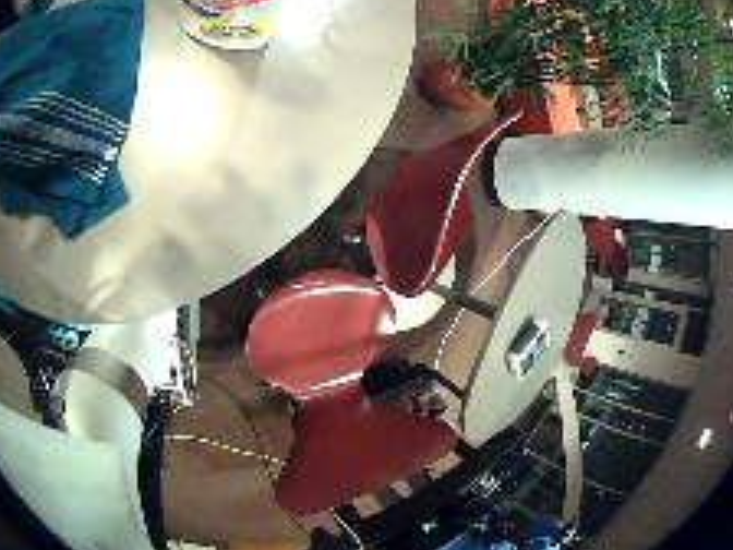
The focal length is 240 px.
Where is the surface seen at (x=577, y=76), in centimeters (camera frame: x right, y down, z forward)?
(101.6, -82.7, 64.6)

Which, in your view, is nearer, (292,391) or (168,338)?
(168,338)

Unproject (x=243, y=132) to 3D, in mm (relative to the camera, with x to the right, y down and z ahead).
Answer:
(-136, -146, 216)

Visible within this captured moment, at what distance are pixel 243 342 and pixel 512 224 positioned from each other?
2.413m

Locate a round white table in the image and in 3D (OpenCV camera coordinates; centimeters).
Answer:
(286,158), at (-9.2, -12.7, 24.7)

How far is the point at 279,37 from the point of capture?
189 millimetres

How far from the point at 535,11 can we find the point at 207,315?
77.11 inches

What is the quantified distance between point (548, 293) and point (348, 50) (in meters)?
0.949

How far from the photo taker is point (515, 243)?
7.527ft

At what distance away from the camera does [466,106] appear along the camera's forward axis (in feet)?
3.396

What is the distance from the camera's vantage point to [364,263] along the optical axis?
1.308m

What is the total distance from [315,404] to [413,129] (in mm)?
1417

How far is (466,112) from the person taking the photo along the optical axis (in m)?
1.394

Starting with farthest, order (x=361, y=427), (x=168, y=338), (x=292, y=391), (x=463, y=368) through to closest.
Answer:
(x=463, y=368), (x=292, y=391), (x=361, y=427), (x=168, y=338)

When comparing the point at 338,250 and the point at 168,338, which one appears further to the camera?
the point at 338,250

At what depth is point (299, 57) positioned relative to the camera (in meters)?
0.209

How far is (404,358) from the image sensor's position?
1.796 metres

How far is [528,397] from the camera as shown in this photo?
3.449 ft
